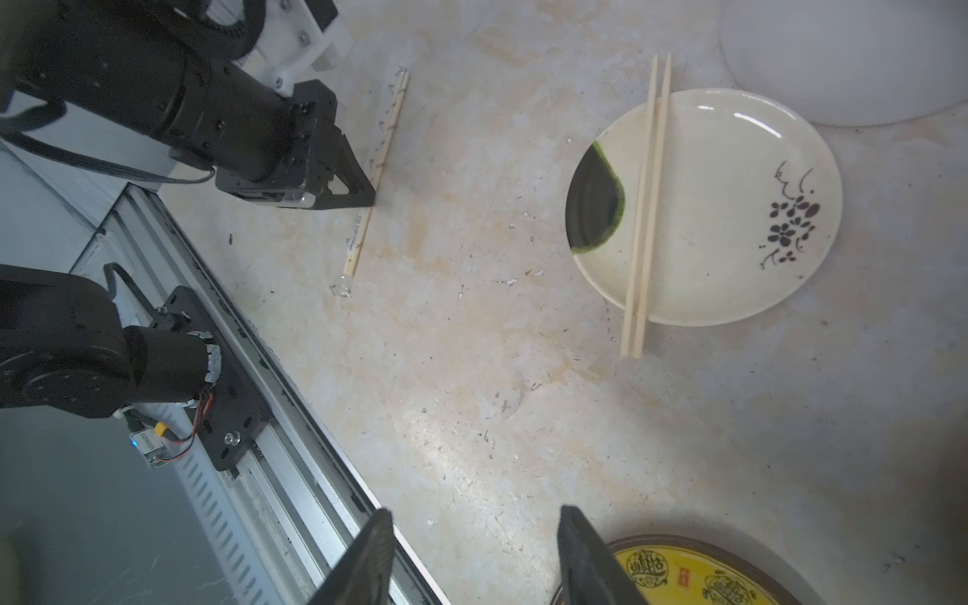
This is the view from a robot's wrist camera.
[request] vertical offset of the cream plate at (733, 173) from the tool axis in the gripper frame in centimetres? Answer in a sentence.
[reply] Move 7.0cm up.
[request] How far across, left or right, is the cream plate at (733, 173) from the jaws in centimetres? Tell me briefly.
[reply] About 16.3cm right, I think.
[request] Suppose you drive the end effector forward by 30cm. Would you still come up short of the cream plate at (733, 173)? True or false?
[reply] False
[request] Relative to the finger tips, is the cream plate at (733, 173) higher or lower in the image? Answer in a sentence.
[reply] The cream plate at (733, 173) is higher in the image.
